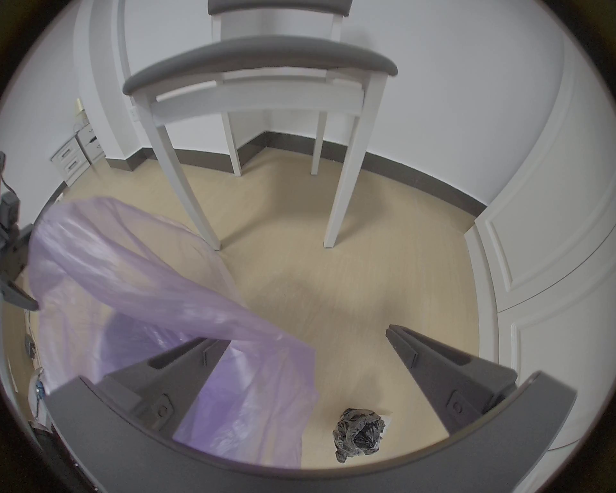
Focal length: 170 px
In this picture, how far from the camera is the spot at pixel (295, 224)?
The spot at pixel (295, 224) sits about 523 mm away.
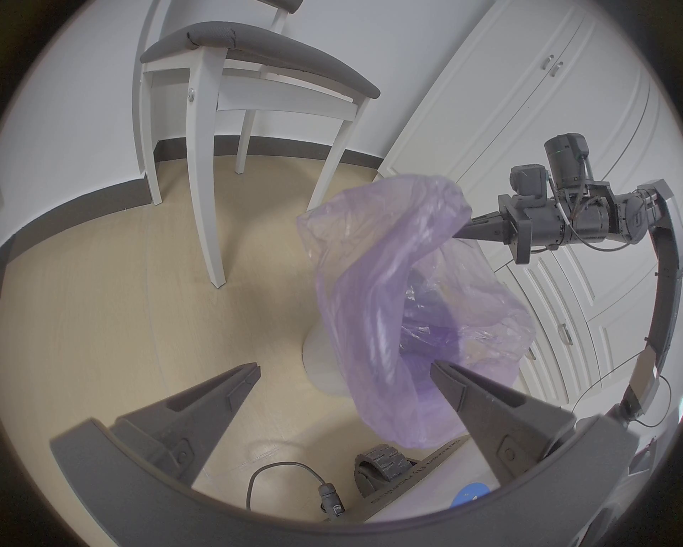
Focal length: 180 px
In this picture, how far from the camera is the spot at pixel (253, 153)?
The spot at pixel (253, 153) sits about 701 mm away.
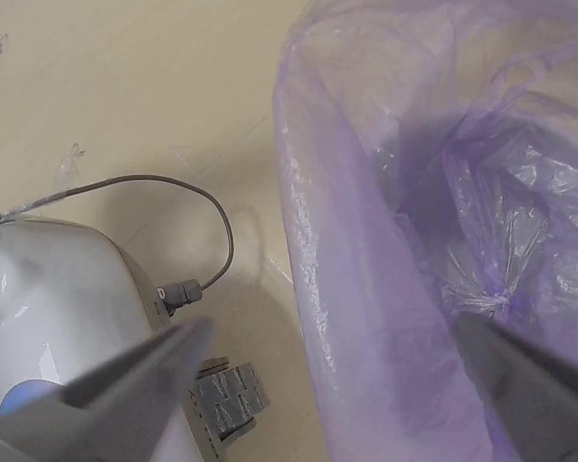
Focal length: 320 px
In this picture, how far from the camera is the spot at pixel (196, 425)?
The spot at pixel (196, 425) sits about 205 mm away.
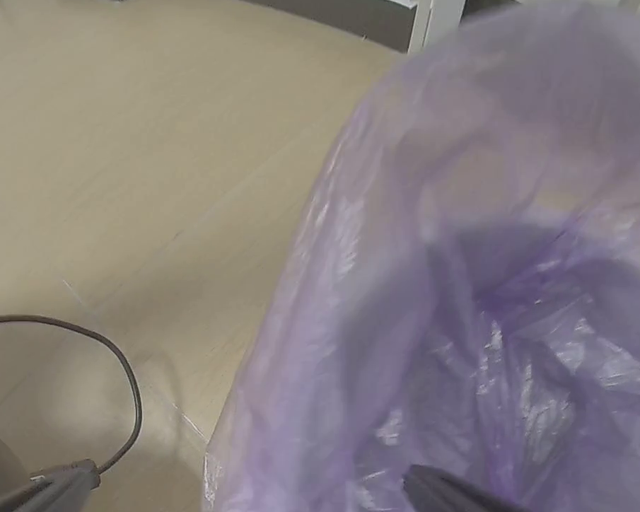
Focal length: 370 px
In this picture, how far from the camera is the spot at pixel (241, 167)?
The spot at pixel (241, 167) sits about 490 mm away.
